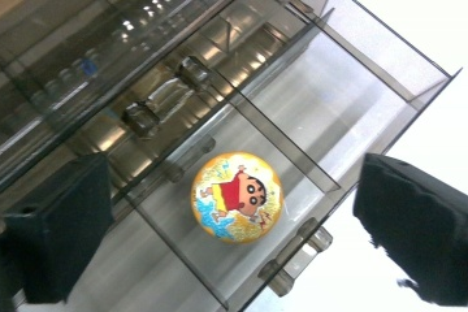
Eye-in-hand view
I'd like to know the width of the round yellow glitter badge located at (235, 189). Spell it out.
four centimetres

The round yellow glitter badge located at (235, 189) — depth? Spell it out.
fourteen centimetres

